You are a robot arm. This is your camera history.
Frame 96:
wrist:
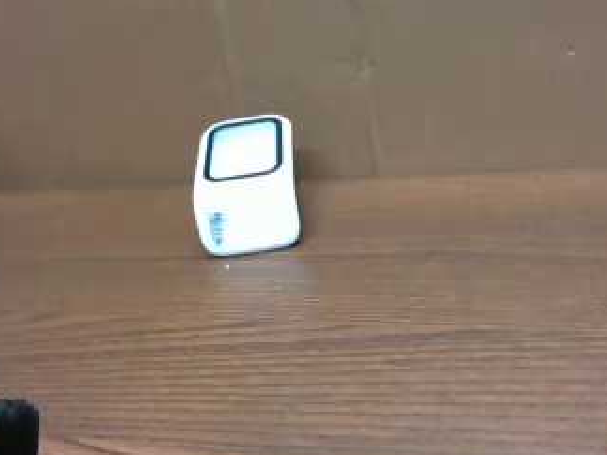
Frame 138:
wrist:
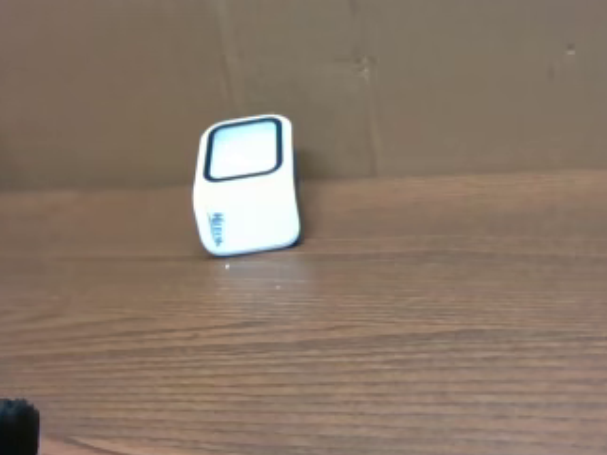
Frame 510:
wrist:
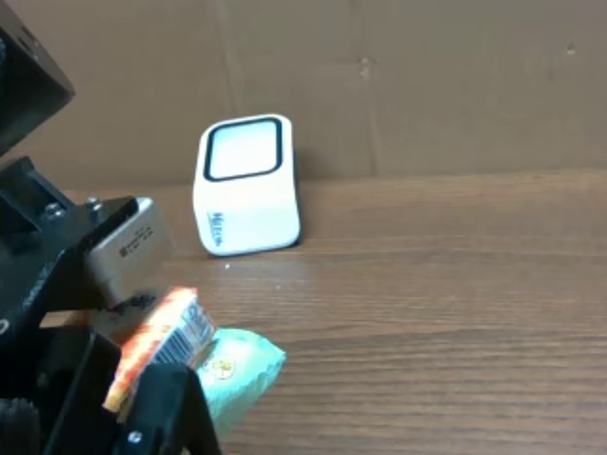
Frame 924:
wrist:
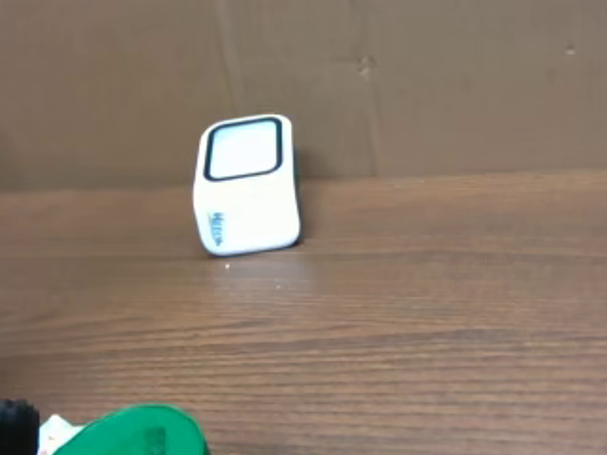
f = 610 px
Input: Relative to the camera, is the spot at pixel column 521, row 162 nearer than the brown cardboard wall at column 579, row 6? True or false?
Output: False.
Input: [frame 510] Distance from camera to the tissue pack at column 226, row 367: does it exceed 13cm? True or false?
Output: True.
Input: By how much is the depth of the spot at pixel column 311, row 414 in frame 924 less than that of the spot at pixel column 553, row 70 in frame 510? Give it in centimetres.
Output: 19
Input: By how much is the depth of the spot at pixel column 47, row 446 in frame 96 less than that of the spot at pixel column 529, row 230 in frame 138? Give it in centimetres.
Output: 12
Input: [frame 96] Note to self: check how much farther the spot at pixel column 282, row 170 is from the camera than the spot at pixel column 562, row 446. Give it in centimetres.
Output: 23
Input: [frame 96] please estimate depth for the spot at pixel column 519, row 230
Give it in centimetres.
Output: 50
